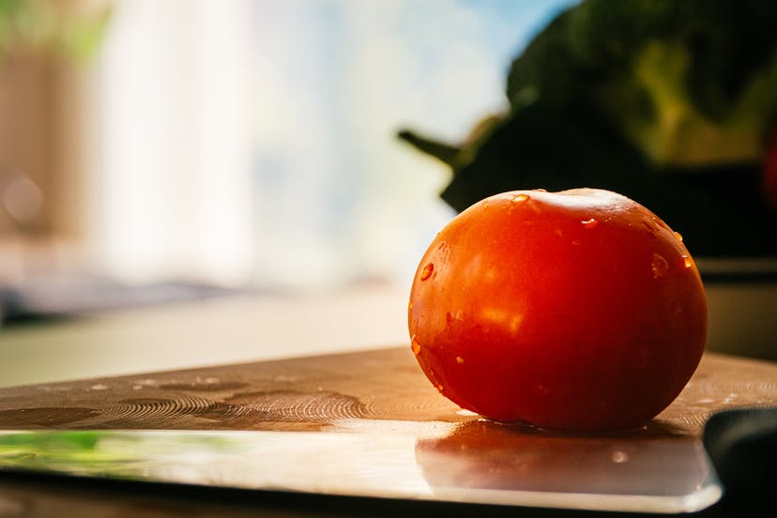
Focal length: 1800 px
Operator: To pick up the red tomato at (558, 311), how wide is it across?
Robot: 2.8 inches
